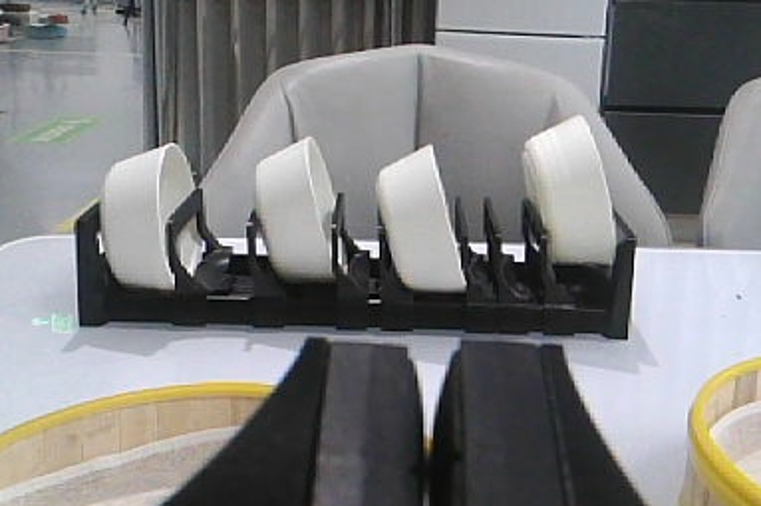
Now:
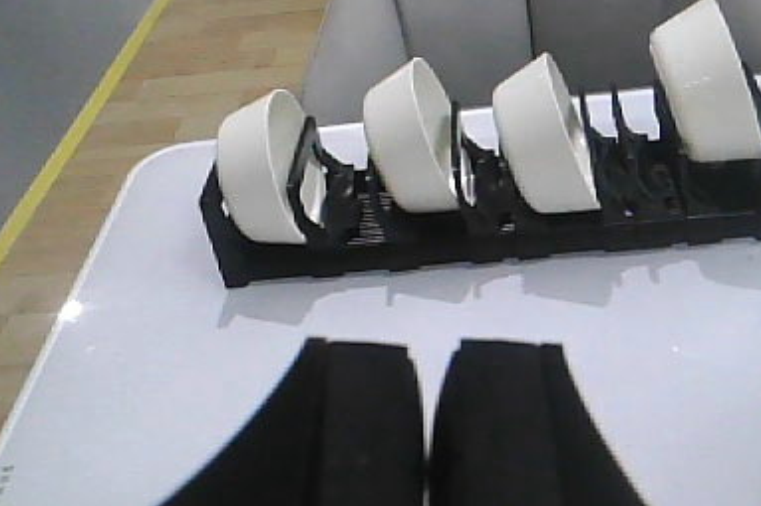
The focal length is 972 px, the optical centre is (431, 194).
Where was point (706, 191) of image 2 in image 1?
[563, 289]
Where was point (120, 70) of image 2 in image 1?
out of view
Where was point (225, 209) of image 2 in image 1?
[101, 245]
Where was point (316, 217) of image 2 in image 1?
[190, 271]
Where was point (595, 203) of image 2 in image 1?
[462, 285]
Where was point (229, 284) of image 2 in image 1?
[83, 322]
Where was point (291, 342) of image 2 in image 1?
[139, 369]
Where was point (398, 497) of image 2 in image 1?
on the gripper
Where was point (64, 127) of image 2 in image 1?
out of view
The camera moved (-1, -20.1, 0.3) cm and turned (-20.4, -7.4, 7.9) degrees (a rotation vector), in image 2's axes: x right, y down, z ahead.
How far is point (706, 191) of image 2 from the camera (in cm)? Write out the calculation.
Same point in image 1: (563, 289)
Lens distortion: small
Corrected for the turn = (563, 289) rotated by (20.4, 7.4, -7.9) degrees = (689, -95)
Parallax in y = -95 - 191 = -286 px
Pixels from centre = -95 - 194 = -289 px
Depth = (focal length * move down - pixels from centre * move ahead) / parallax = (972 * (-20.1) - (-289) * 0.3) / (-286) = (-19537.2 - (-86.7)) / (-286) = -19450.5 / (-286) = 68.0 cm
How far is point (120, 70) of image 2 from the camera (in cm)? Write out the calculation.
Same point in image 1: out of view, so can't triangulate
Depth by eye ~ 289.2 cm
